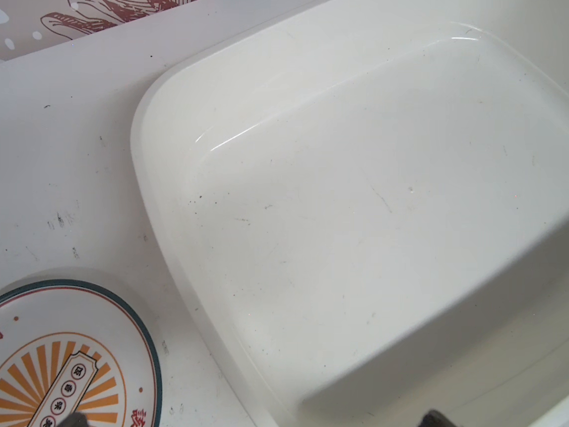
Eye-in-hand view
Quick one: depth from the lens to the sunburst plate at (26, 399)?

About 23.0 centimeters

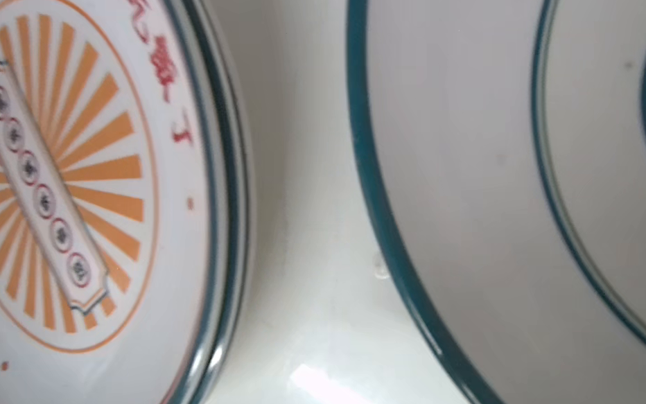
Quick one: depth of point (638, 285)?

About 7.7 centimeters

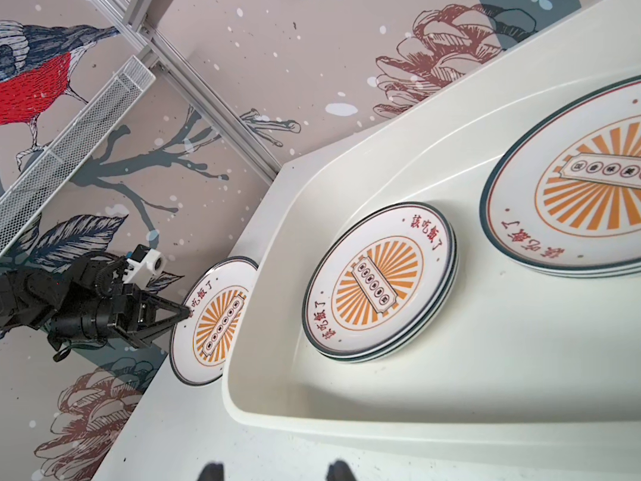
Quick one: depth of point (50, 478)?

About 64.7 centimeters

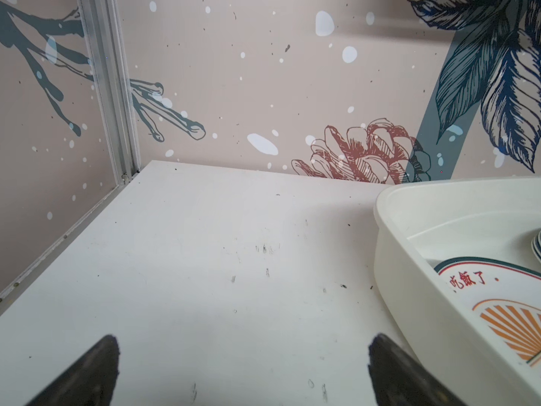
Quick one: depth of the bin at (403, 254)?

About 21.0 centimeters

